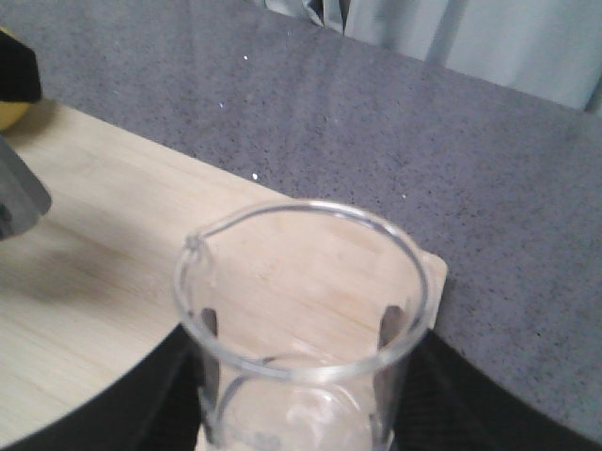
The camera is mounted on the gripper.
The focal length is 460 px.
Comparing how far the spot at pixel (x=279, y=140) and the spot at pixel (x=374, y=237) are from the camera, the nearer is the spot at pixel (x=374, y=237).
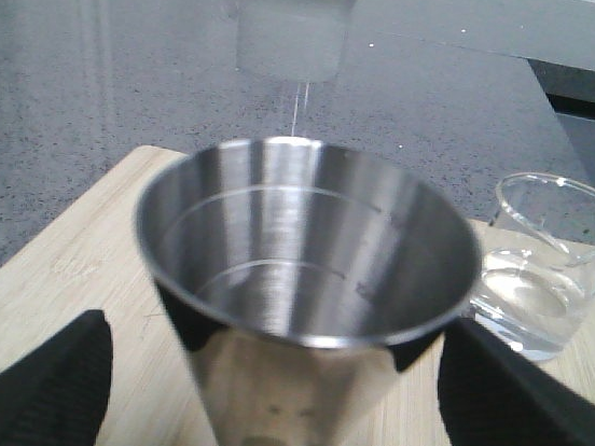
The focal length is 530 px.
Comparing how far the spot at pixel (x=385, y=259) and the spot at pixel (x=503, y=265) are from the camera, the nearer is the spot at pixel (x=385, y=259).
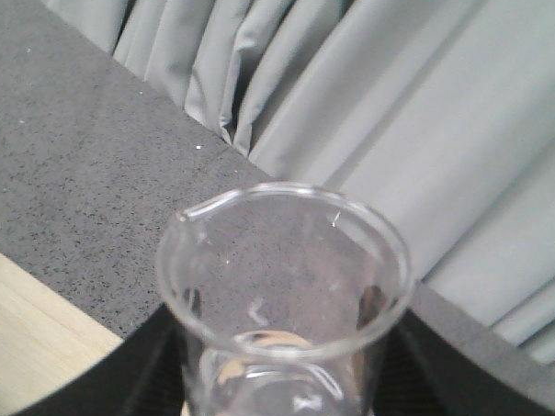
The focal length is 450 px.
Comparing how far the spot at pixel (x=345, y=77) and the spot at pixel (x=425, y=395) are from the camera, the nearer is the spot at pixel (x=425, y=395).
